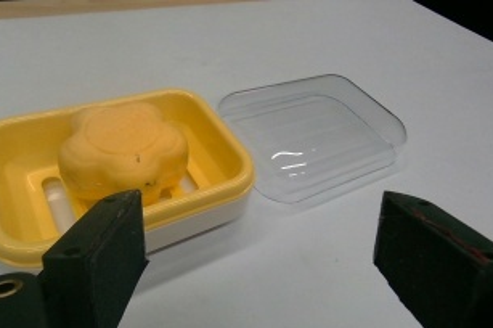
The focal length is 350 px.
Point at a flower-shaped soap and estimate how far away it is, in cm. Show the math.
Position in the image: (122, 153)
Edge pixels: (62, 145), (187, 158)
Size in the image = √((187 - 62)² + (158 - 145)²) = 126 px
True size ≈ 6.0 cm
Distance = focal length × true size / size in the image = 350 × 6.0 / 126 = 16.7 cm
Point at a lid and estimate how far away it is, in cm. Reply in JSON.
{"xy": [321, 135], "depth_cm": 27.4}
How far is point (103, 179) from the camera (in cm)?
16.4
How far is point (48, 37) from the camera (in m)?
0.310
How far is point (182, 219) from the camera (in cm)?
16.7
